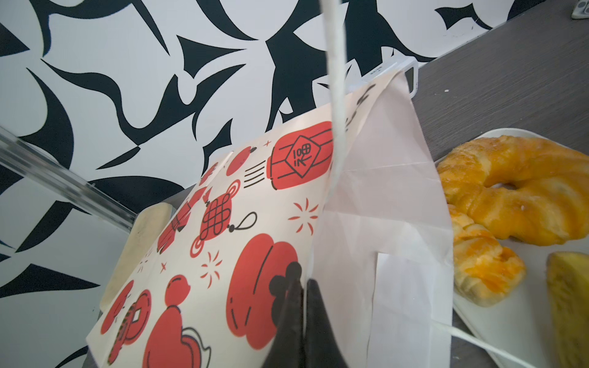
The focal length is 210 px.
Q: What's the camera depth reading for the paper bag at (255, 223)?
A: 14.4 cm.
Q: Checking: how far is point (168, 306) from my camera right now?
A: 15.0 cm.
Q: Is point (263, 258) at a shallower depth than point (226, 33)?
A: Yes.
Q: How far from the camera would you say point (477, 218) is?
A: 21.2 cm.
